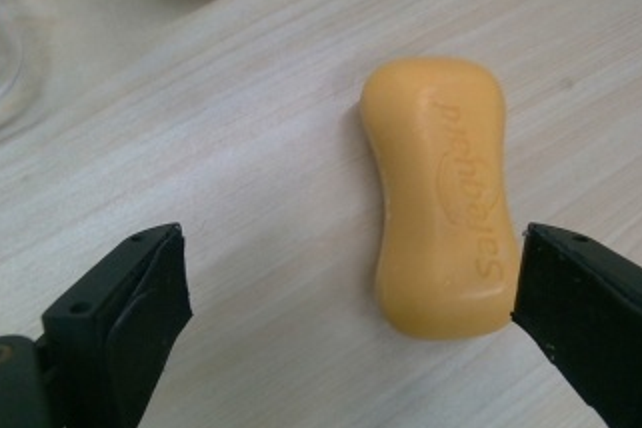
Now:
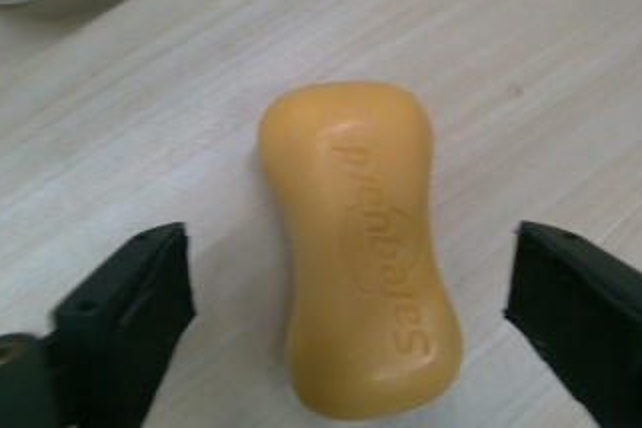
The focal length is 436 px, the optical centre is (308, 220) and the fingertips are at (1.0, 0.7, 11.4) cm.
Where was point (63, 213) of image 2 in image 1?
[189, 150]
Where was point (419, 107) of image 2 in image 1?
[496, 82]
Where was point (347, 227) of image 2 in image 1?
[441, 169]
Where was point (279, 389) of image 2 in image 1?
[359, 320]
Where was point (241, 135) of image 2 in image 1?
[338, 99]
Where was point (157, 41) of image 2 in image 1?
[274, 16]
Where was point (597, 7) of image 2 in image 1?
[638, 18]
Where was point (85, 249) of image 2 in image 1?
[205, 182]
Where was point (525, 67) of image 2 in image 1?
[576, 63]
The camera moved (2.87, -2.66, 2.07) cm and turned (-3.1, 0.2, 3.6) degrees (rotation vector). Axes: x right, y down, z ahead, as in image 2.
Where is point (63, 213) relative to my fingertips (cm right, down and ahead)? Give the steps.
Same point in image 1: (189, 150)
Lens distortion: small
With the camera's turn undone = (189, 150) rotated by (3.1, -0.2, -3.6) degrees = (181, 133)
Parallax in x = 181 - 63 = 118 px
Pixels from centre = 181 - 308 = -127 px
Depth = (focal length × move right - pixels from centre × move ahead) / parallax = (436 × 2.87 - (-127) × 2.07) / 118 = (1251.32 - (-262.89)) / 118 = 1514.21 / 118 = 12.8 cm
Right of the camera = (x - centre x) × depth / focal length = (63 - 308) × 12.8 / 436 = -7.2 cm
Down from the camera = (y - centre y) × depth / focal length = (213 - 220) × 12.8 / 436 = -0.2 cm
From the fingertips = (right, down, depth) - fingertips = (-7.2, -0.2, 12.8) - (1.0, 0.7, 11.4) = (-8.2, -0.9, 1.4) cm
Between the fingers? no
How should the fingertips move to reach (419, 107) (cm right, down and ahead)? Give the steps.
Same point in image 1: (496, 82)
Lens distortion: small
With the camera's turn undone = (496, 82) rotated by (3.1, -0.2, -3.6) degrees = (488, 44)
Parallax in x = 488 - 419 = 69 px
Pixels from centre = 488 - 308 = 180 px
Depth = (focal length × move right - pixels from centre × move ahead) / parallax = (436 × 2.87 - 180 × 2.07) / 69 = (1251.32 - 372.6) / 69 = 878.72 / 69 = 12.7 cm
Right of the camera = (x - centre x) × depth / focal length = (419 - 308) × 12.7 / 436 = 3.2 cm
Down from the camera = (y - centre y) × depth / focal length = (107 - 220) × 12.7 / 436 = -3.3 cm
From the fingertips = (right, down, depth) - fingertips = (3.2, -3.3, 12.7) - (1.0, 0.7, 11.4) = (2.2, -4.0, 1.3) cm
Between the fingers? no
